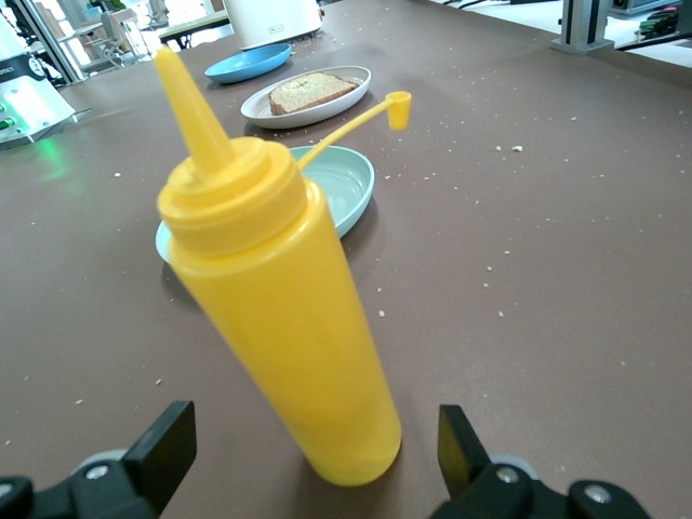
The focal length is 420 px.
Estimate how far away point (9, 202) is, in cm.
61.6
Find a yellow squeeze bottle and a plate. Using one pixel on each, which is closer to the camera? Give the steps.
Yellow squeeze bottle: pixel (255, 251), depth ≈ 10.4 cm
Plate: pixel (255, 108), depth ≈ 63.5 cm
Comparison: 10.4 < 63.5
Answer: yellow squeeze bottle
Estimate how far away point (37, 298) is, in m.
0.380
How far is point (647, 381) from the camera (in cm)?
19.2
